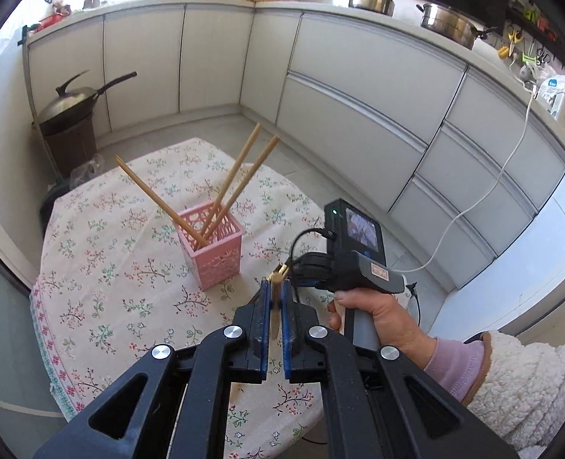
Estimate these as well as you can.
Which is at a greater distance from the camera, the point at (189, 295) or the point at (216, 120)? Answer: The point at (216, 120).
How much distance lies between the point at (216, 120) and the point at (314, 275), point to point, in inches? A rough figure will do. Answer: Roughly 52 inches.
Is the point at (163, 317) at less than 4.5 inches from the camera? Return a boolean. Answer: False
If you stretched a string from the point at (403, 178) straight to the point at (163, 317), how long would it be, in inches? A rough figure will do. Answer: Roughly 32 inches.
